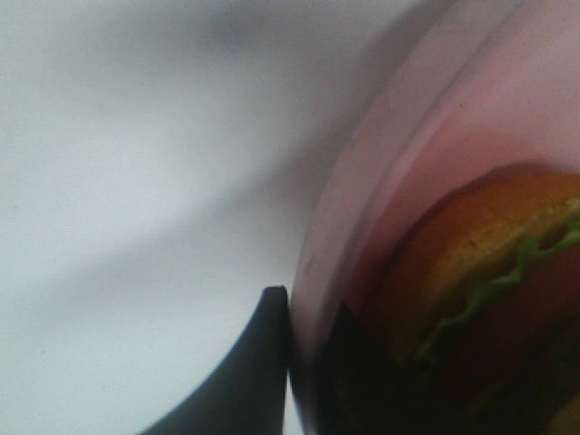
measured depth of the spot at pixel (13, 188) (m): 0.132
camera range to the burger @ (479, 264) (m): 0.107
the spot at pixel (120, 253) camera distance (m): 0.150
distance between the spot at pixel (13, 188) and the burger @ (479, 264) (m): 0.128
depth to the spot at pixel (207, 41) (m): 0.127
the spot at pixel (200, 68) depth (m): 0.130
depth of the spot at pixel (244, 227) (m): 0.159
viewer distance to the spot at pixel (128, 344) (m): 0.169
